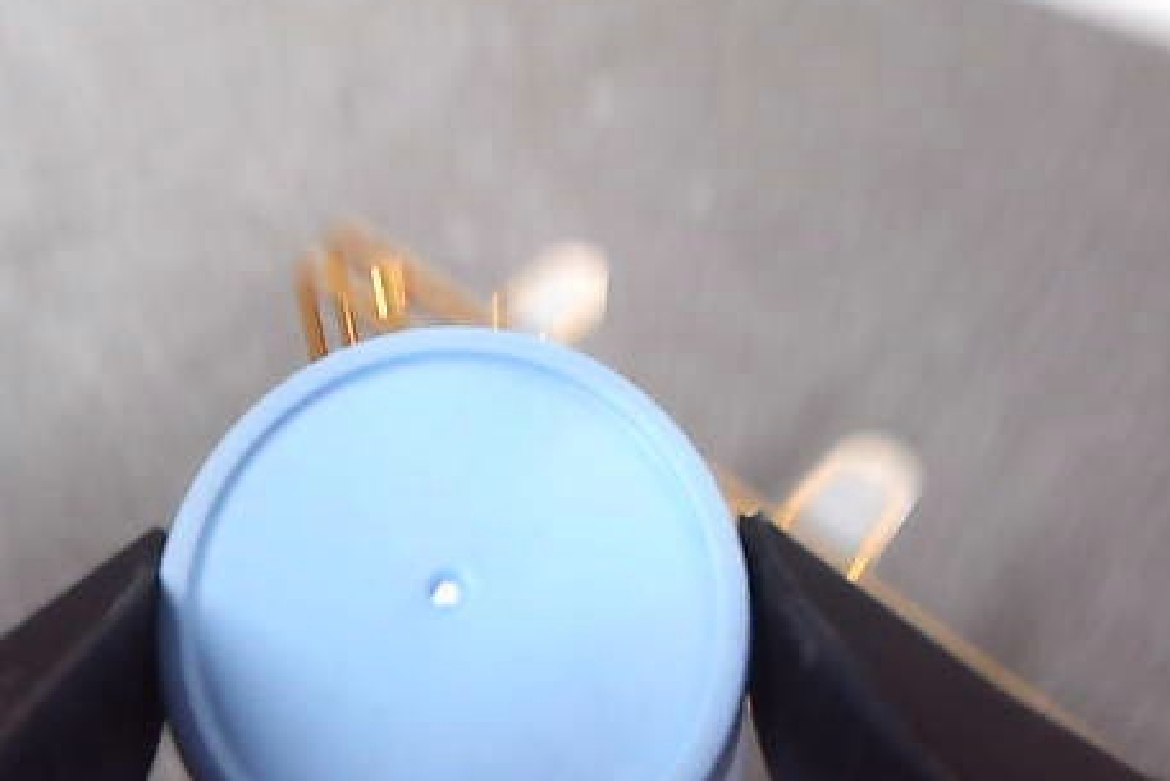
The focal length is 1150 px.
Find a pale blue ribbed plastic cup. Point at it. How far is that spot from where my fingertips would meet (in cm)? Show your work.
Where the fingertips would meet: at (459, 565), depth ≈ 12.3 cm
Pale blue ribbed plastic cup: at (456, 600), depth ≈ 10.8 cm
Ahead = object depth − fingertip depth = 10.8 − 12.3 = -1.5 cm
Right of the fingertips ≈ 0.0 cm
Down from the fingertips ≈ -0.1 cm
Straight-line distance = √(ahead² + right² + down²) = √((-1.5)² + 0.0² + (-0.1)²) = 1.5 cm
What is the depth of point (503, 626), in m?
0.11
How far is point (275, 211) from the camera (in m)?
0.52
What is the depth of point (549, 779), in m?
0.10
